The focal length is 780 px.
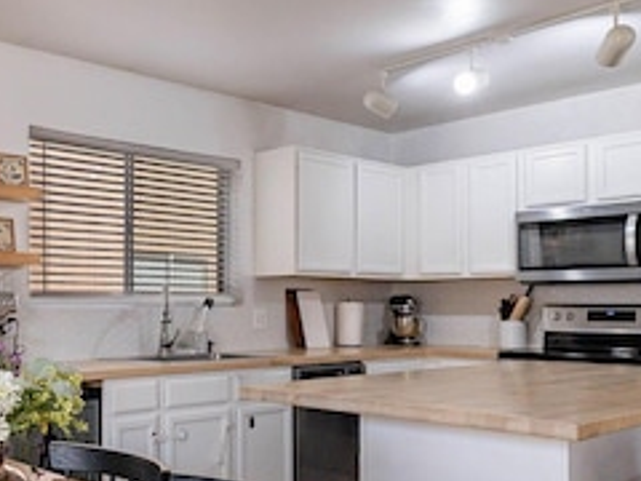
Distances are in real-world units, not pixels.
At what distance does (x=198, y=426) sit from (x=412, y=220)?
2.55 m

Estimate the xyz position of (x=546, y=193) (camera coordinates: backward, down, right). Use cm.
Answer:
(-538, -26, 128)

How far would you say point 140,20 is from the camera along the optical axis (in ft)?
12.0

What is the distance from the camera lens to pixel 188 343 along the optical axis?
4.60m

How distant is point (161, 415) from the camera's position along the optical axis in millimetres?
3769

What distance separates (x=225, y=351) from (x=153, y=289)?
666 millimetres

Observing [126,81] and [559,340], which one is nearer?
[126,81]

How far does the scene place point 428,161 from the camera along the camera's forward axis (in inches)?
249

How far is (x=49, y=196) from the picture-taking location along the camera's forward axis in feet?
13.3

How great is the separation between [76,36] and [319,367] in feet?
7.66

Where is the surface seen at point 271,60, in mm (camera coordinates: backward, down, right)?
(-4419, -964, -303)

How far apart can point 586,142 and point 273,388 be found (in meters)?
3.37

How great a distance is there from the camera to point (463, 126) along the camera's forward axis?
20.2 ft

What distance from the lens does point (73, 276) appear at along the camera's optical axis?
4.14 m

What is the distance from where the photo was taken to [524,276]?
541 centimetres

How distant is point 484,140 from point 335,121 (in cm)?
101

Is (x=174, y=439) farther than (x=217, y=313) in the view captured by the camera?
No

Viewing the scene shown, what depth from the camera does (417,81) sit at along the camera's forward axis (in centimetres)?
505

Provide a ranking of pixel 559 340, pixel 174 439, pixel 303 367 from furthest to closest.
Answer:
pixel 559 340 → pixel 303 367 → pixel 174 439

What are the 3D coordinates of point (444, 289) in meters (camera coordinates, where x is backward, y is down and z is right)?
(-6.19, 0.38, 0.83)

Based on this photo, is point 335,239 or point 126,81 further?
point 335,239

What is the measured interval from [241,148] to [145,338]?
4.75 feet

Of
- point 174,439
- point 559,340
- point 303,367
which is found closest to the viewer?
point 174,439
